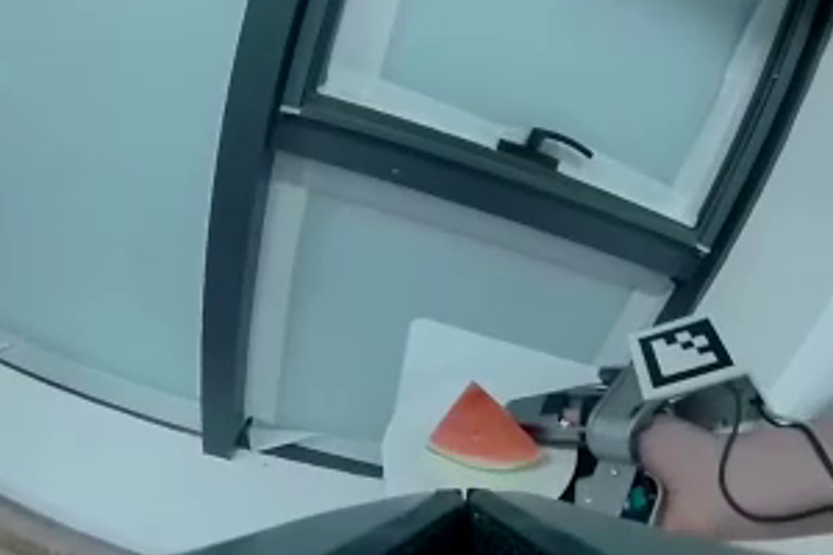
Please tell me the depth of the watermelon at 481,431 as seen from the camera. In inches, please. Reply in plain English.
Relative to the camera, the watermelon at 481,431 sits at a depth of 11.5 in.

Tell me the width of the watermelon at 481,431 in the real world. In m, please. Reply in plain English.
For the watermelon at 481,431, the width is 0.062 m.

